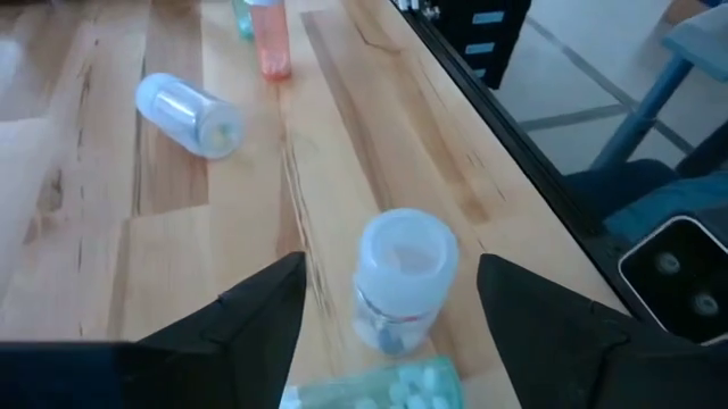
Operator: Vertically, in the gripper's view, how far is the pink bottle at (269, 21) from the jaws' center line in cm? Round it. Answer in a sentence.
Robot: In the gripper's frame, the pink bottle at (269, 21) sits relative to its pointing line, up or down, at 9 cm up.
Operator: Tell me whether the pink bottle at (269, 21) is left or right of the end effector. Answer in a sentence.
Robot: To center on the pink bottle at (269, 21), the arm must translate left.
Operator: How far must the end effector move forward until its tips are level with the pink bottle at (269, 21) in cm? Round it. Answer in a sentence.
Robot: In the gripper's forward direction, the gap from the tips to the pink bottle at (269, 21) measures 17 cm.
